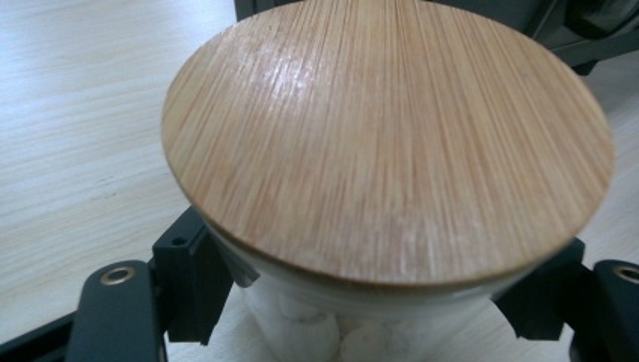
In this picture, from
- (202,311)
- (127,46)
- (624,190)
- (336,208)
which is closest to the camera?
(336,208)

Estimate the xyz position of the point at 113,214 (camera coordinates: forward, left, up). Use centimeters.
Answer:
(15.1, 9.6, -1.6)

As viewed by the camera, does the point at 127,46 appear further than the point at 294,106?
Yes

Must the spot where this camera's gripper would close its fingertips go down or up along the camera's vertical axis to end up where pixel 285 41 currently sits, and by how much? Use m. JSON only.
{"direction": "up", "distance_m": 0.039}

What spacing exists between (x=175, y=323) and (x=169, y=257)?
1.6 cm

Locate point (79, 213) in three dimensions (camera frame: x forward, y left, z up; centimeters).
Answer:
(14.9, 11.0, -1.5)

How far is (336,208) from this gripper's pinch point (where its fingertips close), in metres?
0.07

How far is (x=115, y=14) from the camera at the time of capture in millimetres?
266

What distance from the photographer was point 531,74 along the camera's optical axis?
67 mm

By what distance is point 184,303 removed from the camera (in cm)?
7.1

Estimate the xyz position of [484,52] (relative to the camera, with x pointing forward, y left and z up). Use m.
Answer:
(0.072, -0.037, 0.029)

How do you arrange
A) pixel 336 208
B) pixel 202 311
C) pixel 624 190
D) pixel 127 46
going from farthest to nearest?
pixel 127 46 → pixel 624 190 → pixel 202 311 → pixel 336 208

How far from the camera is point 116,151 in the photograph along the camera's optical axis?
6.91 inches

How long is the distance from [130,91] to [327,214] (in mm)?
212

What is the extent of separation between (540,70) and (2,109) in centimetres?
25.6

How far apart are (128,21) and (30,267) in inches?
8.38

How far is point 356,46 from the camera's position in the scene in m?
0.07

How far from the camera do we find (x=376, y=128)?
0.06m

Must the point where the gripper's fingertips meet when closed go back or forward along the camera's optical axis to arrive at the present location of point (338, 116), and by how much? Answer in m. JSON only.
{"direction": "back", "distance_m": 0.055}

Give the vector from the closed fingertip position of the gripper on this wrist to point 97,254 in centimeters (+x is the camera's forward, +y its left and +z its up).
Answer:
(2.5, 10.5, -2.4)

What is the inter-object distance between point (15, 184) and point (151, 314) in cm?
15.3

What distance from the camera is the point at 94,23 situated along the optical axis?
10.05 inches

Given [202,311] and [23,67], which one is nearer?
[202,311]

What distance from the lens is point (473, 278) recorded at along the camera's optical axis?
0.04 metres

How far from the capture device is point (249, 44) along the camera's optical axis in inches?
2.88

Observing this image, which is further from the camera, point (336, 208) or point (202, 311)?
point (202, 311)

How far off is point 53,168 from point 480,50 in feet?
0.63
